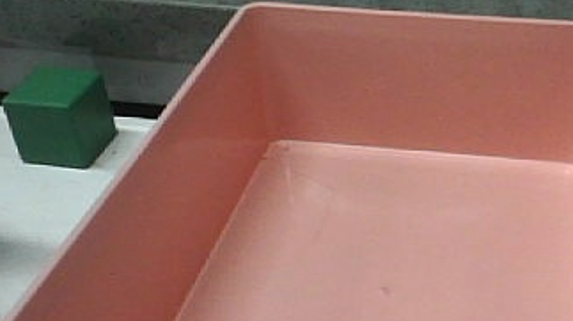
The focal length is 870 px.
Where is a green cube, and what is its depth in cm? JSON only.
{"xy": [59, 112], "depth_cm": 57.2}
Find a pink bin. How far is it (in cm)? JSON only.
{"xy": [369, 199], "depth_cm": 56.3}
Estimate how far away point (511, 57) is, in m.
0.55
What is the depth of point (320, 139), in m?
0.61
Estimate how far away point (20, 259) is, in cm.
52.5
